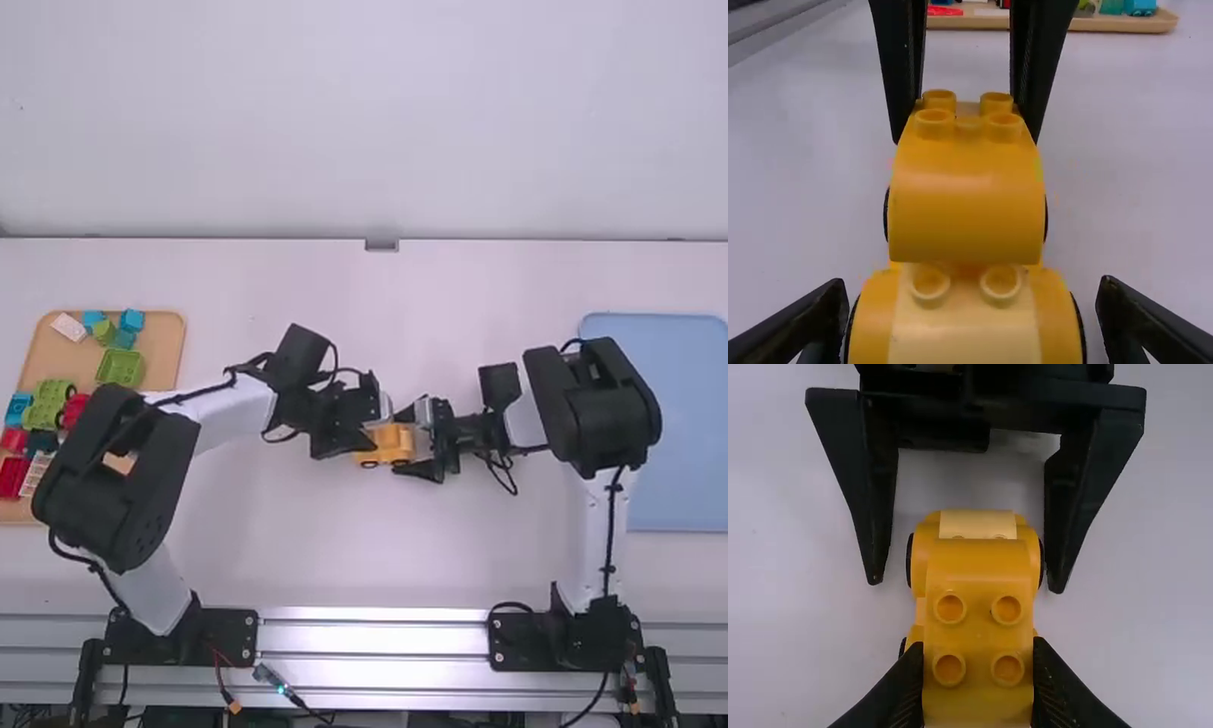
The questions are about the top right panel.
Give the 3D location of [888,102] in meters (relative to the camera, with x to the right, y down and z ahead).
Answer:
(-0.023, -0.024, 0.084)

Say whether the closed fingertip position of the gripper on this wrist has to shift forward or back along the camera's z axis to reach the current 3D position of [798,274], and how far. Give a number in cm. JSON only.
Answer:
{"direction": "forward", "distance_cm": 2.3}

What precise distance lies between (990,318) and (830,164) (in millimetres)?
144

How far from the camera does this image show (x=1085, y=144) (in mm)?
185

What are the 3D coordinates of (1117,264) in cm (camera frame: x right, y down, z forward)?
(5.9, 3.2, 12.0)

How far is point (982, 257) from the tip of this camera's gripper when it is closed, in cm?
3.7

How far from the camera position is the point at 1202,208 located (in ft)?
0.469

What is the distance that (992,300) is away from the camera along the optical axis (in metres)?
0.064

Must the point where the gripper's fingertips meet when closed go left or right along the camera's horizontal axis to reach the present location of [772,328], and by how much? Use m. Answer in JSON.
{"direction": "left", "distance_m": 0.043}

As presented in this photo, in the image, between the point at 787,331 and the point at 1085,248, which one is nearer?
the point at 787,331

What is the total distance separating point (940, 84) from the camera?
25.7 centimetres

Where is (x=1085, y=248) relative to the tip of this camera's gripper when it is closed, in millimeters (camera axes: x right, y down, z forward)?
(48, -8, 31)

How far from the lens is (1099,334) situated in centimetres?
9.9

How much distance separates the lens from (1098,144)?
18.5 cm

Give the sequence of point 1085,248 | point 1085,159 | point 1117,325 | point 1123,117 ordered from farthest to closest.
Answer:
point 1123,117, point 1085,159, point 1085,248, point 1117,325

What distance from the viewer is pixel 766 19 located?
347 mm

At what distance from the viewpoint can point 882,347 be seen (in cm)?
6.1

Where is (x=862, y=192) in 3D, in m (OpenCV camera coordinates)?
(-0.056, 0.004, 0.153)

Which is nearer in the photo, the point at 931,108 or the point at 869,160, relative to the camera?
the point at 931,108

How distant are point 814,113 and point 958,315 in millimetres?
207

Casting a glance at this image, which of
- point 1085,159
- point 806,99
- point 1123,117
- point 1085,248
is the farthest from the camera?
point 806,99

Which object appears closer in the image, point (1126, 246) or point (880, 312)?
point (880, 312)

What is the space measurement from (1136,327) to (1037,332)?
0.094 feet

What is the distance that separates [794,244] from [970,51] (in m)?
0.269

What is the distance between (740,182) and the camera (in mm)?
161
